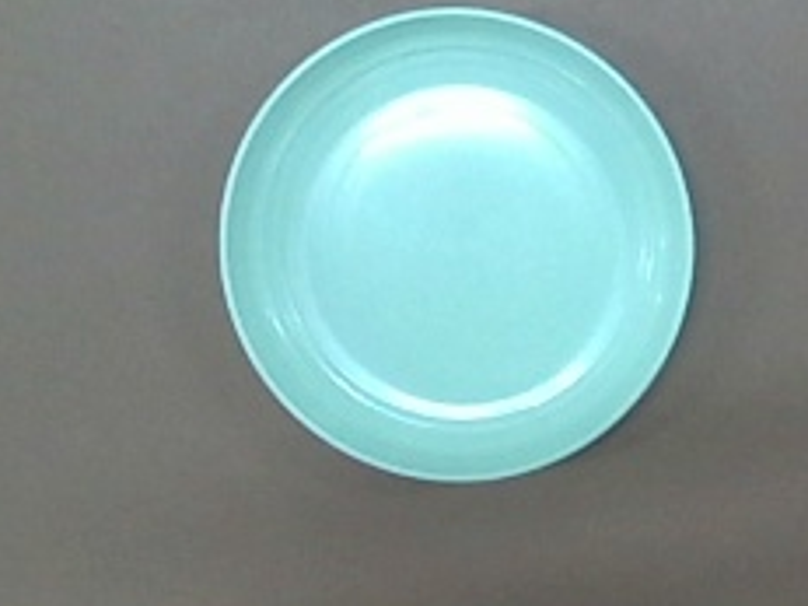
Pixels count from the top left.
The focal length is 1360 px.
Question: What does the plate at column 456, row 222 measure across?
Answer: The plate at column 456, row 222: about 7.7 in.

